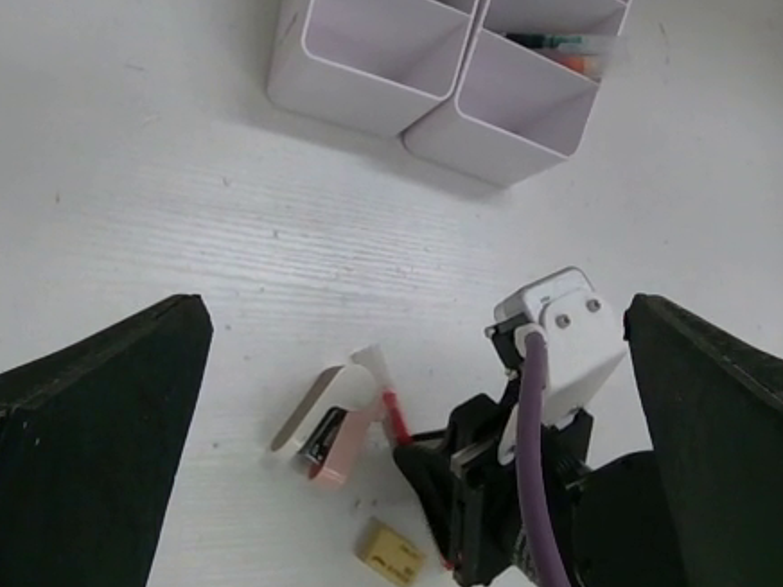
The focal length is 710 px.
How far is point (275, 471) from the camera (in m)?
0.39
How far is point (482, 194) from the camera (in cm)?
50.0
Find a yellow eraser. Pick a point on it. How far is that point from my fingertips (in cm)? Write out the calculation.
Where the fingertips would meet: pixel (417, 309), depth: about 14.9 cm
Yellow eraser: pixel (387, 553), depth: about 39.3 cm
Forward = object depth - fingertip depth = 39.3 - 14.9 = 24.4 cm
Right of the fingertips: about -2.7 cm
Down from the fingertips: about 16.4 cm
Distance = sqrt(forward^2 + right^2 + down^2) = sqrt(24.4^2 + (-2.7)^2 + 16.4^2) = 29.5 cm
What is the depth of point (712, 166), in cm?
63.6
